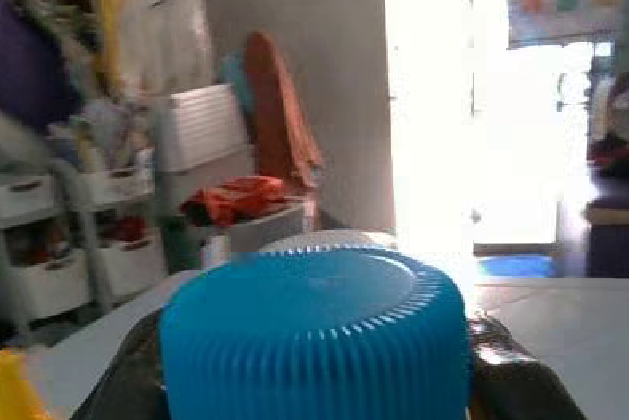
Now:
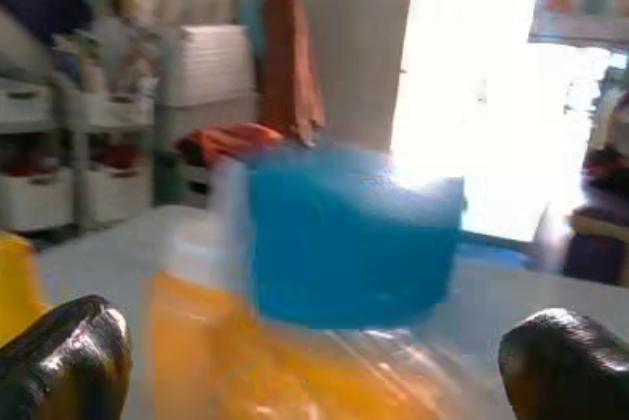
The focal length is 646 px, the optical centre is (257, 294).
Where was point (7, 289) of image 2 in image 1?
[6, 409]
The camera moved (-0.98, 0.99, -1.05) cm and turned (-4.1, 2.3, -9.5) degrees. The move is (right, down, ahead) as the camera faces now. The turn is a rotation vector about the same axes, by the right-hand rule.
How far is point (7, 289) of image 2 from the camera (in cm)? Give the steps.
Same point in image 1: (6, 409)
Lens distortion: small
Without the rotation = (6, 409) rotated by (4.1, -2.3, 9.5) degrees = (-34, 318)
Disparity in x = -34 - 7 = -41 px
Pixels from centre = -34 - 257 = -291 px
Depth = (focal length · move right - pixels from centre · move ahead) / disparity = (646 · (-0.98) - (-291) · (-1.05)) / (-41) = (-633.08 - 305.55) / (-41) = -938.63 / (-41) = 22.9 cm
